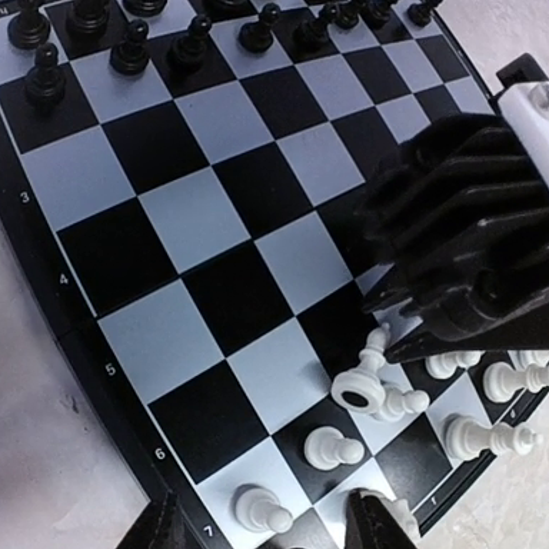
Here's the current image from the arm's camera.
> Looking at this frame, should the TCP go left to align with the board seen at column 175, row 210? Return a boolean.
true
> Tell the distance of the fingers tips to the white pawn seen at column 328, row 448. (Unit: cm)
7.6 cm
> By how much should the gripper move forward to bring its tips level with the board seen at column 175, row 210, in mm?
107 mm
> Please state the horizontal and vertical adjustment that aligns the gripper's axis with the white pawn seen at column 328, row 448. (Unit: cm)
right by 2.3 cm and down by 4.1 cm
